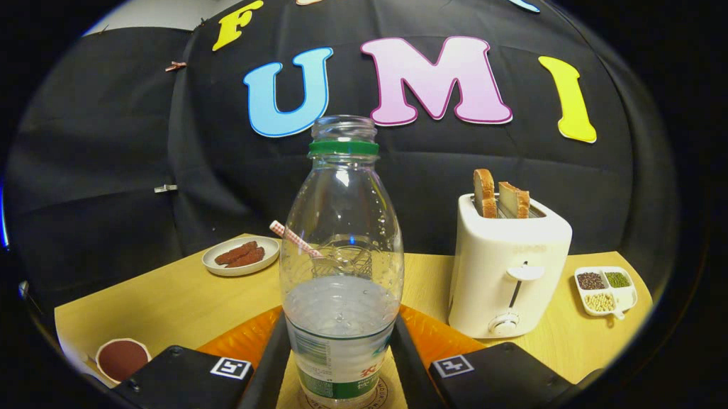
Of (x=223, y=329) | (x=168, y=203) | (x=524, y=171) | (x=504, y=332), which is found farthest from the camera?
(x=168, y=203)

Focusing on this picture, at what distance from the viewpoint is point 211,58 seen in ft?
2.135

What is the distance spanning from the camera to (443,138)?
476 mm

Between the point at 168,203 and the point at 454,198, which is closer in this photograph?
the point at 454,198

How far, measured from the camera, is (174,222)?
77.2 cm

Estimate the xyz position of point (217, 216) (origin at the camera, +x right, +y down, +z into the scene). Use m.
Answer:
(-0.574, 0.050, 0.784)

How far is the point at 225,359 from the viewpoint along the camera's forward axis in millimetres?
58

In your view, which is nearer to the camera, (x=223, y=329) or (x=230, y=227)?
(x=223, y=329)

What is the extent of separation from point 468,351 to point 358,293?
0.205 feet

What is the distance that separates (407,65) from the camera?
1.502ft

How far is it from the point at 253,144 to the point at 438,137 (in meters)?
0.545

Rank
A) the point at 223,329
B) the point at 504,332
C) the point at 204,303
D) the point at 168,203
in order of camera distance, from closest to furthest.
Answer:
the point at 504,332 < the point at 223,329 < the point at 204,303 < the point at 168,203

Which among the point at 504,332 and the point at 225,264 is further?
the point at 225,264

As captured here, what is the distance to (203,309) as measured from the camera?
0.285 metres

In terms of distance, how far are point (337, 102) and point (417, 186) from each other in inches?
12.24

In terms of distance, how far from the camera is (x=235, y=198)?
0.747 m

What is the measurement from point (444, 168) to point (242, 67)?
30.55 inches

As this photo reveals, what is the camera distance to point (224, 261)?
456mm

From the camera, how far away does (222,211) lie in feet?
2.525

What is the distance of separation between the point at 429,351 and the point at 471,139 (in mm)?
491

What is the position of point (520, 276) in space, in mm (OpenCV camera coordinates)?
(135, 67, 155)

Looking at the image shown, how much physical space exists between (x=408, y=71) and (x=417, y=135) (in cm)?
18.7

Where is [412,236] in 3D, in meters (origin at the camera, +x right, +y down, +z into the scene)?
(0.118, 0.086, 0.544)
